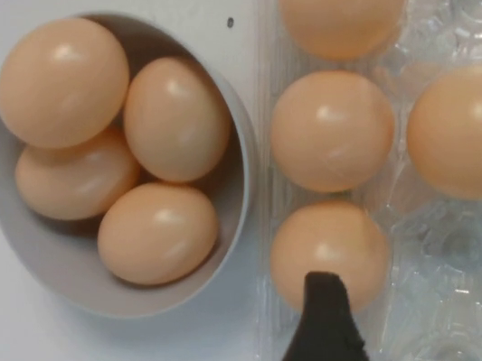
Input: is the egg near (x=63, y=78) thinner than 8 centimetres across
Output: Yes
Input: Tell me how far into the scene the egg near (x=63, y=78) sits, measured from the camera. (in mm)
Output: Approx. 203 millimetres
